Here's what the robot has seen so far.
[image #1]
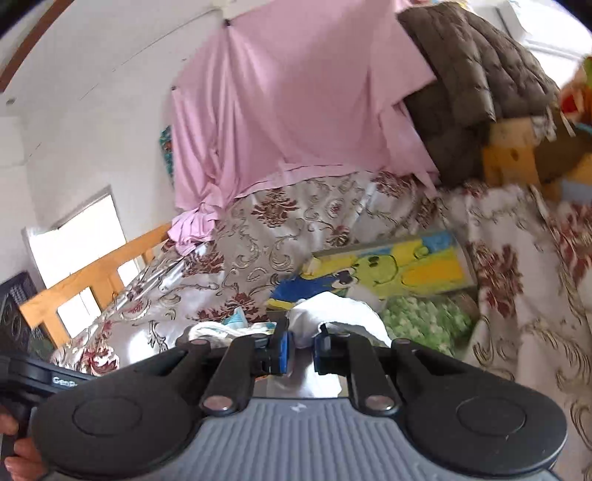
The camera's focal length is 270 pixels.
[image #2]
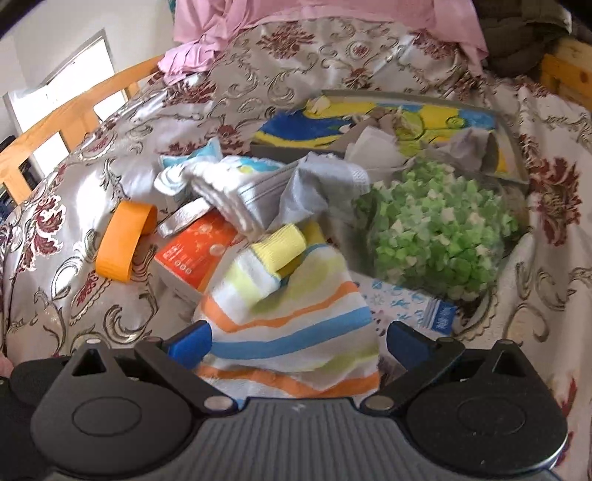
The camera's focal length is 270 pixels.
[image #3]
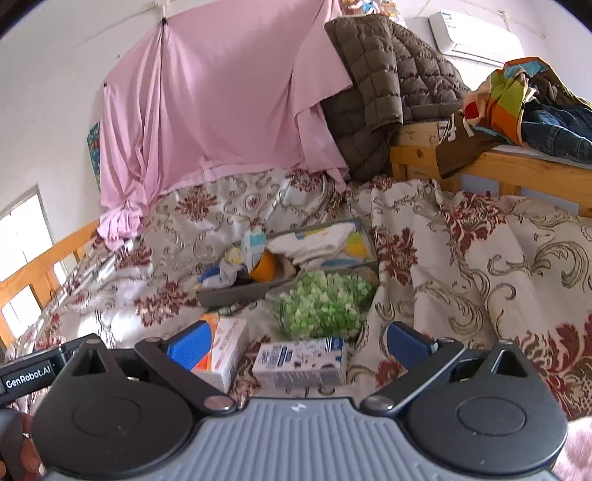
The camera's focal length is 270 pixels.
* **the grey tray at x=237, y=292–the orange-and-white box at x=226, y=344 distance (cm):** 15.6
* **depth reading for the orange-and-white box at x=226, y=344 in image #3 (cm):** 35.3
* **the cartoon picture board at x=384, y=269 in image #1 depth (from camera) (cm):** 53.9
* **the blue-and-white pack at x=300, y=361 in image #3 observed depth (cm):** 31.5
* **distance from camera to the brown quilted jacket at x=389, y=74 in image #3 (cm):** 66.7
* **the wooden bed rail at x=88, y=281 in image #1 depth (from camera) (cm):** 56.6
